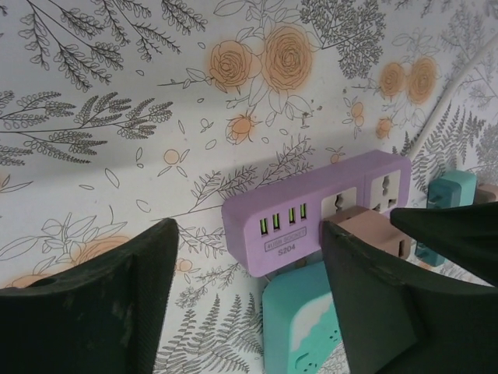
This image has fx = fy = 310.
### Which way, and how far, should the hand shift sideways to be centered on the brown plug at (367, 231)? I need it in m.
Looks like 0.077 m right.

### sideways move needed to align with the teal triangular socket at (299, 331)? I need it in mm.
38 mm right or so.

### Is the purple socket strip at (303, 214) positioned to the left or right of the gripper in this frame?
From what I can see, right.

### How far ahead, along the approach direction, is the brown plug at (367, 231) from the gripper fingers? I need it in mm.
The brown plug at (367, 231) is 25 mm ahead.

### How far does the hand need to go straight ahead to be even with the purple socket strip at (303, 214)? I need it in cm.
3.9 cm ahead.

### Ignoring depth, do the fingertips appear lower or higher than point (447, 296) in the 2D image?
The fingertips are higher in the 2D image.

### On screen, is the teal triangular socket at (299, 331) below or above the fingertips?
The teal triangular socket at (299, 331) appears below the fingertips in the image.

